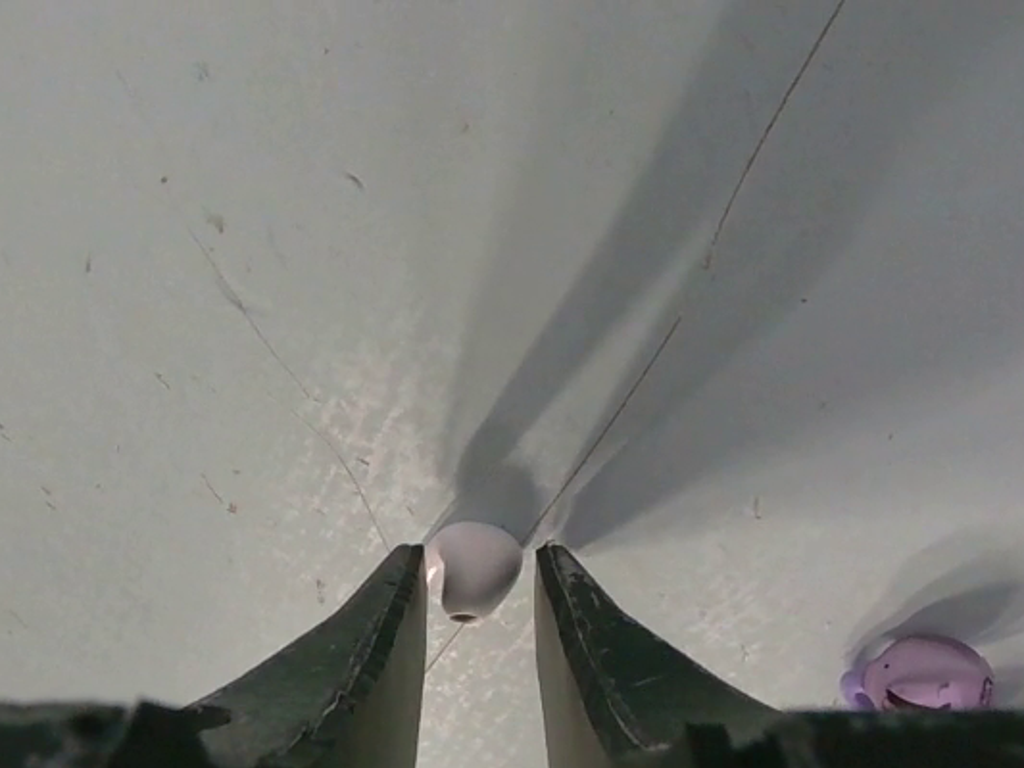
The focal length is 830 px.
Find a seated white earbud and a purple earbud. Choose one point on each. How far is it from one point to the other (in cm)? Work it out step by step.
Seated white earbud: pixel (473, 552), depth ≈ 15.1 cm
Purple earbud: pixel (926, 672), depth ≈ 13.6 cm
Difference across the image ≈ 7.8 cm
Depth difference = 15.1 - 13.6 = 1.5 cm
Straight-line distance = √(difference across the image² + depth difference²) = √(7.8² + 1.5²) = 7.9 cm
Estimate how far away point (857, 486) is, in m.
0.126
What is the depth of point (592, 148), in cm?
10.7
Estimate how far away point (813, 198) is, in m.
0.103
